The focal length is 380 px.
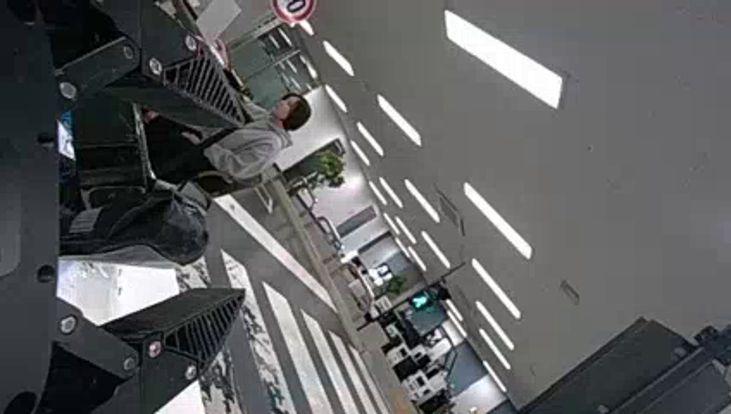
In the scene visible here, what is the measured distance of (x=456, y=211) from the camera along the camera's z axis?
603.8 cm

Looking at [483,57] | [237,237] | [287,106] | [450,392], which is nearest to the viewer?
[287,106]

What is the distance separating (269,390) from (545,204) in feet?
9.119

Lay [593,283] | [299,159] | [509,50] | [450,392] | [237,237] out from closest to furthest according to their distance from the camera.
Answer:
[509,50], [593,283], [237,237], [299,159], [450,392]

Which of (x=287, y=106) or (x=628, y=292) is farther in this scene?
(x=628, y=292)

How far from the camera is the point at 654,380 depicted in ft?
4.137

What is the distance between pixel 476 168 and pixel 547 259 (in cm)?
127.9

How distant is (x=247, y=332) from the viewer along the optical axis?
2778 mm

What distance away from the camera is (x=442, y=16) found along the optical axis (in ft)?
10.523

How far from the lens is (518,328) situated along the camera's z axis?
700.0 cm

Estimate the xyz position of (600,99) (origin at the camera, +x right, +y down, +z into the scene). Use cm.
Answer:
(133.5, -61.8, 216.2)

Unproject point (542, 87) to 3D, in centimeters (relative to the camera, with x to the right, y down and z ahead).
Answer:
(115.0, -79.7, 251.0)

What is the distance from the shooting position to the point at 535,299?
5.197 m

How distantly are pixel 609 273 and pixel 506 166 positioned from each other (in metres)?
1.300

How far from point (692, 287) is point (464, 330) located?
22.616ft

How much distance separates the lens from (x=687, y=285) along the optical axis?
241.2cm

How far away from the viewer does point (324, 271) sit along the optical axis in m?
7.355

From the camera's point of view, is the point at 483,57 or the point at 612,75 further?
the point at 483,57

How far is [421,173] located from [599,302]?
3567 millimetres

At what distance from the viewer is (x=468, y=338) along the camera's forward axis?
881.0 centimetres

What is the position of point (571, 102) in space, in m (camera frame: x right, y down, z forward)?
(1.286, -0.660, 2.391)

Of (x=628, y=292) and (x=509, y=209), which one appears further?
(x=509, y=209)

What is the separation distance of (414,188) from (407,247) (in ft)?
4.424
